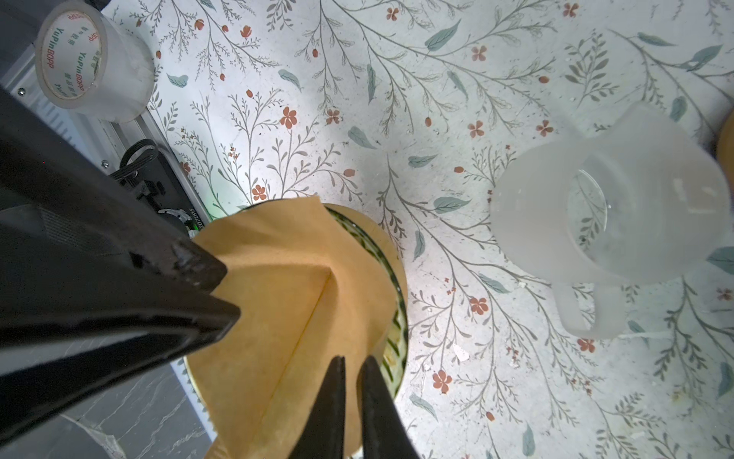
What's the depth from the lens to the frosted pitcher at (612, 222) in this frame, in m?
0.212 m.
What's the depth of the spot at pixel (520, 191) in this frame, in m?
0.180 m.
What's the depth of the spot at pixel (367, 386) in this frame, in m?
0.078 m.
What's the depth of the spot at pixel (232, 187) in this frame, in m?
0.273 m.
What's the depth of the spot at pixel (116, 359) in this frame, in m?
0.068 m.
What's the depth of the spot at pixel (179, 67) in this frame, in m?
0.284 m.
